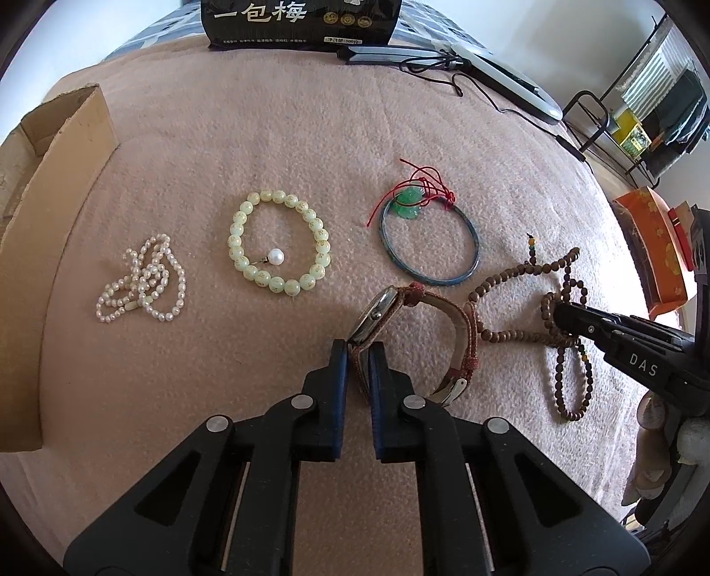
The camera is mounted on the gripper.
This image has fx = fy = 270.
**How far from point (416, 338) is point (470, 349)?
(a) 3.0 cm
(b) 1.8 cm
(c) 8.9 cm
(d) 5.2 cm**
a

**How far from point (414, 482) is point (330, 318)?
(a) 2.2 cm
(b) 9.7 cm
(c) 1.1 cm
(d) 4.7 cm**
b

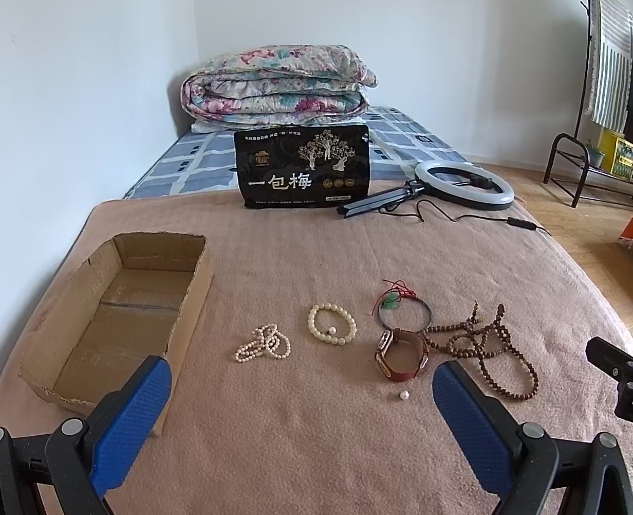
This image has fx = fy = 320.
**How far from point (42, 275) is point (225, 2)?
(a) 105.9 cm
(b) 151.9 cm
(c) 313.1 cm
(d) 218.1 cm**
b

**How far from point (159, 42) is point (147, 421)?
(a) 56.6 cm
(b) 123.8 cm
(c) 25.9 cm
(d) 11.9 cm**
b

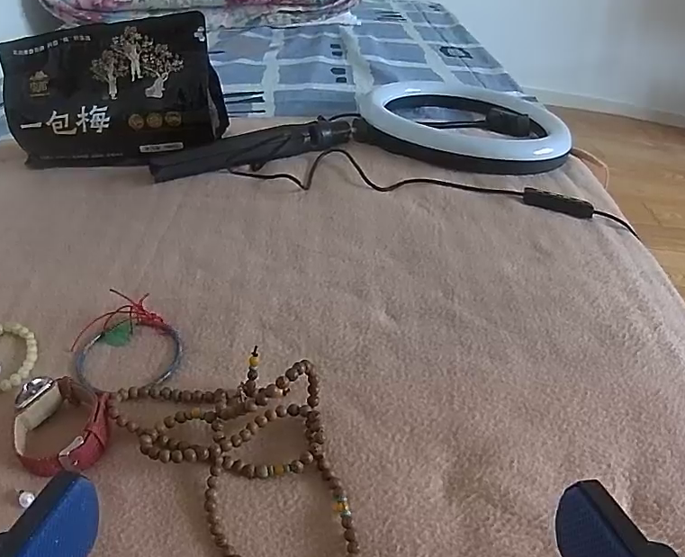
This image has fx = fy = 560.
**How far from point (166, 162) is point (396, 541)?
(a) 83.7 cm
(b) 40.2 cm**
b

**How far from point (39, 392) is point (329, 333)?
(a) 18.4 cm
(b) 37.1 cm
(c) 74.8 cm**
a

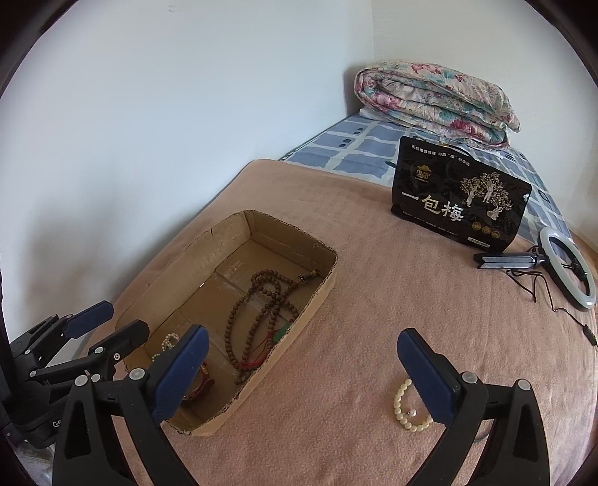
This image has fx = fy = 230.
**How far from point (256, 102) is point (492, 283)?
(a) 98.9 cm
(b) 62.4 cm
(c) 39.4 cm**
b

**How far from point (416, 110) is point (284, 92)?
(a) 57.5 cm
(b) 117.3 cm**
a

